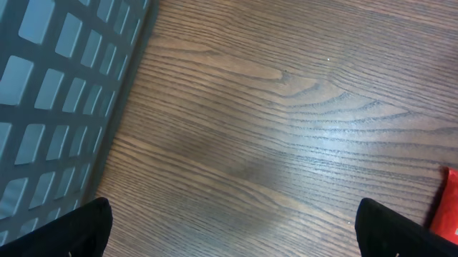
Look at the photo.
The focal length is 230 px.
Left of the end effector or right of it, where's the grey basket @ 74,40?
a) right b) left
b
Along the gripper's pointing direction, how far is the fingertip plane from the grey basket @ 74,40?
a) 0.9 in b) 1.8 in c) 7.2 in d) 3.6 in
d
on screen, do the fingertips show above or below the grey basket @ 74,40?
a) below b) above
a
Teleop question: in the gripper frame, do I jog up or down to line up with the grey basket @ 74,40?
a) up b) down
a
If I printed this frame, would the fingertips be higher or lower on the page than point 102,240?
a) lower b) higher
b
